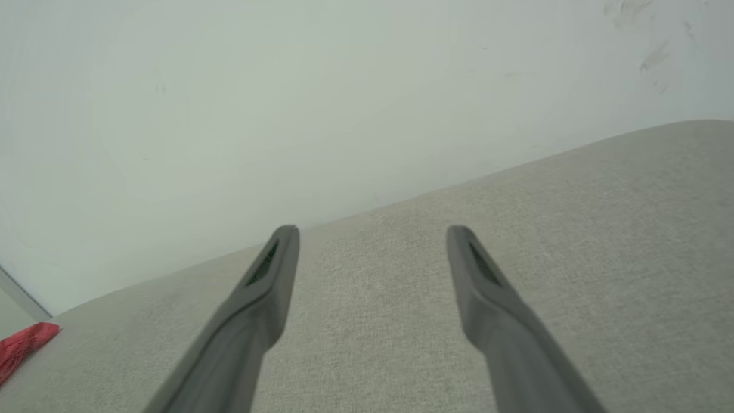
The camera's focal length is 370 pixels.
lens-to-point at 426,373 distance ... 0.238 m.
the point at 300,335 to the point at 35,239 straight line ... 0.849 m.
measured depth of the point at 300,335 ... 0.312 m.
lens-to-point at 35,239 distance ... 0.802 m.
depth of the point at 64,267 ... 0.836 m.
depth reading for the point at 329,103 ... 0.610 m.
